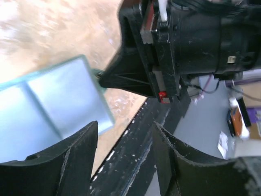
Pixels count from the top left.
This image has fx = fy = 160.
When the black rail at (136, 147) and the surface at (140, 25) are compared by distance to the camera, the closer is the surface at (140, 25).
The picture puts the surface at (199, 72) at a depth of 13.5 centimeters.
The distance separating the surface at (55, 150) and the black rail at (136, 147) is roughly 20.7 centimeters.
